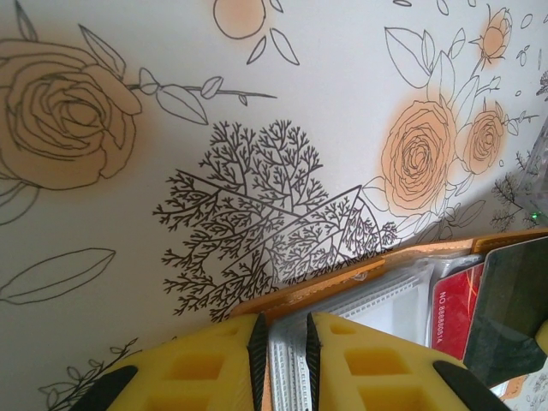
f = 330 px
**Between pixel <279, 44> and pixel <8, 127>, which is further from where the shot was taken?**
Pixel <279, 44>.

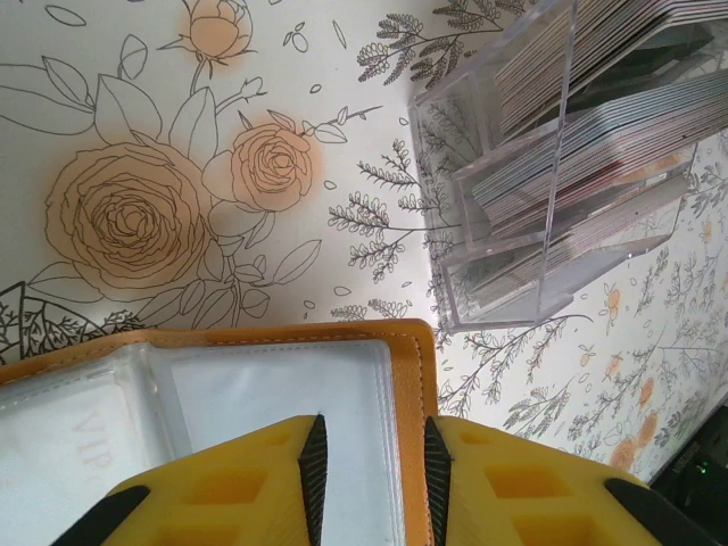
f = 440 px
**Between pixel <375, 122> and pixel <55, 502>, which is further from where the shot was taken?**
Pixel <375, 122>.

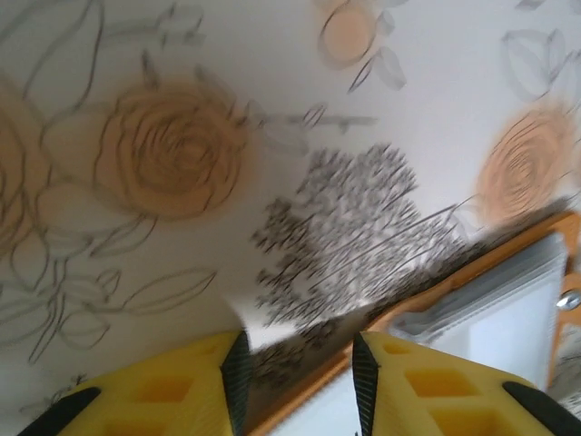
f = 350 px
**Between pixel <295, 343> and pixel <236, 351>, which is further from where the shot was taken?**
Pixel <295, 343>.

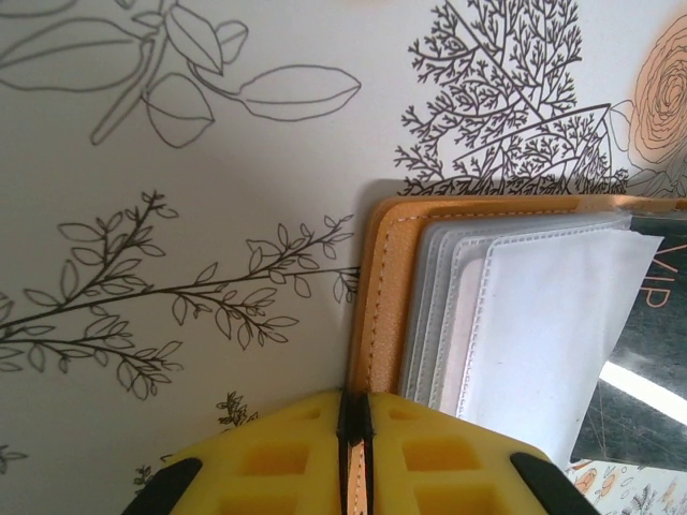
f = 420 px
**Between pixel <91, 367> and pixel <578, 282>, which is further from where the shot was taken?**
Pixel <578, 282>.

